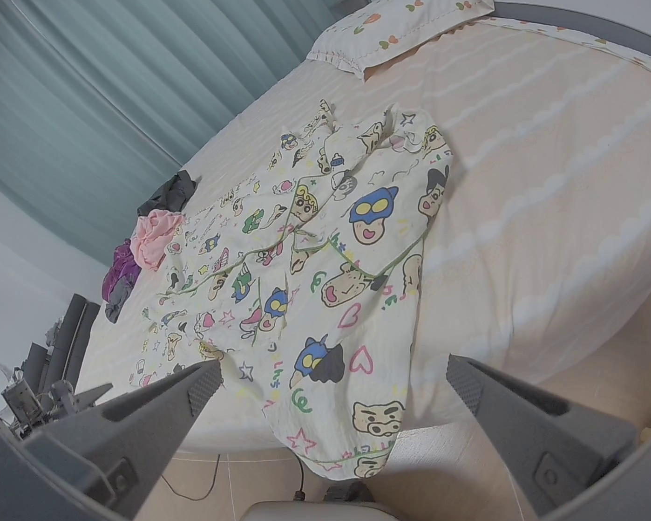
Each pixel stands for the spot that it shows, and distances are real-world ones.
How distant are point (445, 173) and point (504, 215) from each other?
0.203 feet

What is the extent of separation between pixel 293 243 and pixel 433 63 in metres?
0.42

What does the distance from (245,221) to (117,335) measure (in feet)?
1.95

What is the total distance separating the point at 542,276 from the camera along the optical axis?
0.13m

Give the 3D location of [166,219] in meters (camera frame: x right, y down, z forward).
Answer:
(-0.455, -0.112, 0.608)

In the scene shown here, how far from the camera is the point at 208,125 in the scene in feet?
4.65

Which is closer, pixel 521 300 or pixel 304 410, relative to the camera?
pixel 521 300

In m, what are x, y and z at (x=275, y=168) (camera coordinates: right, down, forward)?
(-0.090, -0.164, 0.407)

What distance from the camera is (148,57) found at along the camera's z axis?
0.96 meters

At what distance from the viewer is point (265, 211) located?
0.38 metres

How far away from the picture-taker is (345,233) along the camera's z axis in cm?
21.1

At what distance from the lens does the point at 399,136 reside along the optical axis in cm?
26.7

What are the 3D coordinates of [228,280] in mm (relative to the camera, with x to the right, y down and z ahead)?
(-140, 30, 333)

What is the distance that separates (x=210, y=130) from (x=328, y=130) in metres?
1.55

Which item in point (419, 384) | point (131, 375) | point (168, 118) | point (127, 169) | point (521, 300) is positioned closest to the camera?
point (521, 300)

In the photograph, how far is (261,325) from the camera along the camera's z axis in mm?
252

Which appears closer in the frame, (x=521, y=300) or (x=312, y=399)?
(x=521, y=300)

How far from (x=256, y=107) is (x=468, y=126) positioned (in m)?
1.03

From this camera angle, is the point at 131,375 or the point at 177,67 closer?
the point at 131,375

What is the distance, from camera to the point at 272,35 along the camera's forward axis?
1.08 metres

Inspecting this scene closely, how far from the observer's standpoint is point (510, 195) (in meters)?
0.17

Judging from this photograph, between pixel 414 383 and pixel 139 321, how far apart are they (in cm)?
63.3

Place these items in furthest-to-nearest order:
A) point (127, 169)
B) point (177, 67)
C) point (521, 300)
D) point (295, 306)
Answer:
point (127, 169), point (177, 67), point (295, 306), point (521, 300)
